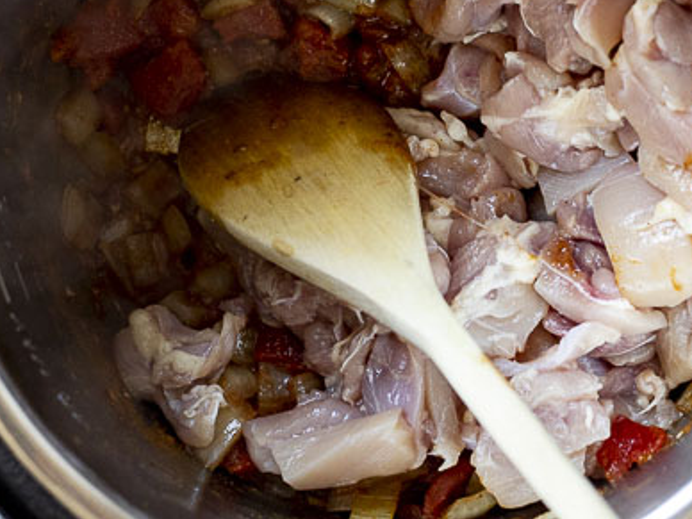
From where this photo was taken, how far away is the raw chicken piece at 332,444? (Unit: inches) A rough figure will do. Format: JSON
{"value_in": 19}
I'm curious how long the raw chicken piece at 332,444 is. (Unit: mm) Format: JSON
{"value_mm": 51}
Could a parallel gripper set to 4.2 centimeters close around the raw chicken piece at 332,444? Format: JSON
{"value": true}
